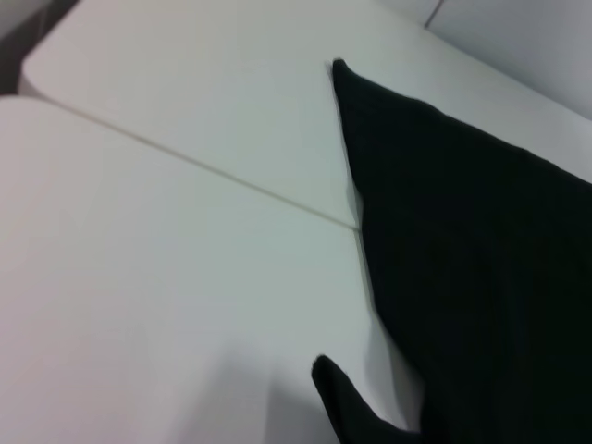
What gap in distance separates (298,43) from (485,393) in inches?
15.92

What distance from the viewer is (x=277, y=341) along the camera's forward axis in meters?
0.28

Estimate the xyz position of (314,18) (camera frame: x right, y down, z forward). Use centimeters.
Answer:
(2.8, -24.2, 66.2)

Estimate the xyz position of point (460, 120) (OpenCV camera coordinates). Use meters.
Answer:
(0.191, -0.119, 0.638)

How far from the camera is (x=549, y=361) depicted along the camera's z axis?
363mm

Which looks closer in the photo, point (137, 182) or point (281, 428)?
point (281, 428)

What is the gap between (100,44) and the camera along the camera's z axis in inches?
15.64

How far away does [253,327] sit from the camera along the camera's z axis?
27.6 centimetres

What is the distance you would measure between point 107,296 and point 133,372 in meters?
0.04

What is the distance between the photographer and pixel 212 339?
0.26 metres

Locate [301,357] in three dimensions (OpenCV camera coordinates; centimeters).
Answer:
(0.5, 6.5, 27.6)

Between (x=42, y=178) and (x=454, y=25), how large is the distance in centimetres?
73.9

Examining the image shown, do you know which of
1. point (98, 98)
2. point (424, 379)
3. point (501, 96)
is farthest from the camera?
point (501, 96)

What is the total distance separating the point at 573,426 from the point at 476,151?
31.5 cm

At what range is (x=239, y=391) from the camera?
245mm

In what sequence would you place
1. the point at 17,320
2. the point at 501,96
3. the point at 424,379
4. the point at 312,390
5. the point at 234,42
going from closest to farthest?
the point at 17,320 < the point at 312,390 < the point at 424,379 < the point at 234,42 < the point at 501,96

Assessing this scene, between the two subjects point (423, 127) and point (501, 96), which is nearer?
point (423, 127)

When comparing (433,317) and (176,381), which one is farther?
(433,317)

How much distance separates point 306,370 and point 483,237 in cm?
23.4

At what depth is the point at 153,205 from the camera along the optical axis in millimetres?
305

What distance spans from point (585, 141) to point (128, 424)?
798mm

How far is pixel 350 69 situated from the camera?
22.78 inches

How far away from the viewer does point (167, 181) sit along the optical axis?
0.33m
